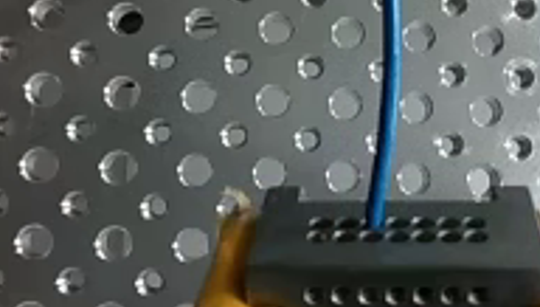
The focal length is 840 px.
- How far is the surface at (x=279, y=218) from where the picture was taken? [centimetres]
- 12.5 cm.
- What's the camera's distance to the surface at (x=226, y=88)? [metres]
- 0.234 m.
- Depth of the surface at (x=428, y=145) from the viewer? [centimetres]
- 23.4 cm.
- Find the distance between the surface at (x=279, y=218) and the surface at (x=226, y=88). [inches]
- 4.5 in.
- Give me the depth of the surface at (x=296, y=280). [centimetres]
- 11.6 cm.
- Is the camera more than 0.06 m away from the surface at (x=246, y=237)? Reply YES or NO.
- YES.
